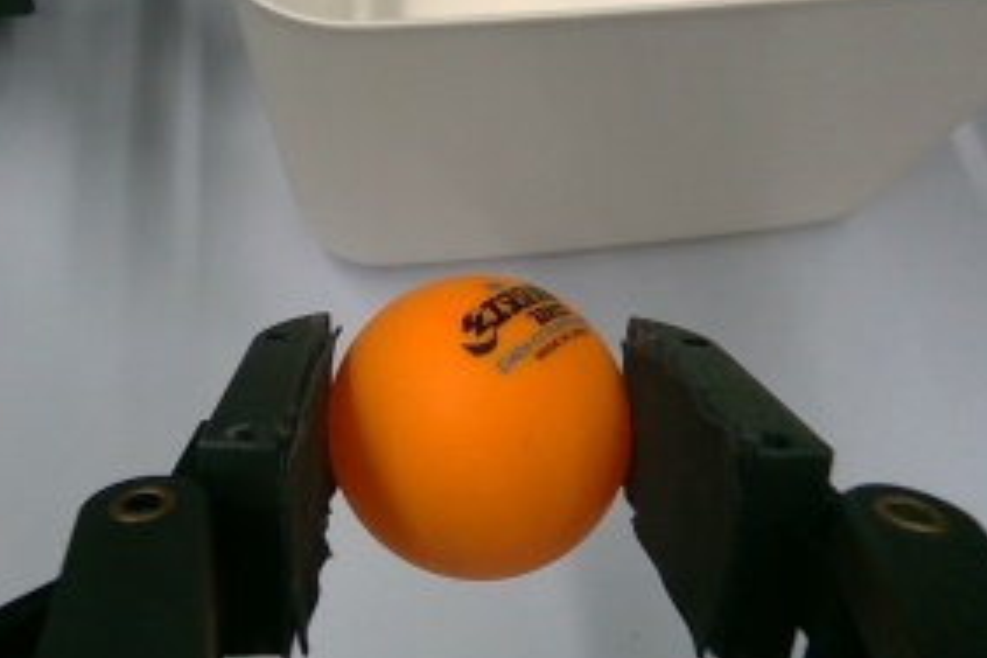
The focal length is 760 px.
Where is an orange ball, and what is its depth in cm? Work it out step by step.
Pixel: (474, 425)
Endpoints: (479, 278), (479, 579)
Span in the image = 579 − 278 = 301 px
Physical span ≈ 3.2 cm
Distance = focal length × physical span ÷ span in the image = 760 × 3.2 ÷ 301 = 8.1 cm
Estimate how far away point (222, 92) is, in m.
0.348
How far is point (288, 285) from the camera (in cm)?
31.3
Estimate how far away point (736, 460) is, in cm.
6.6
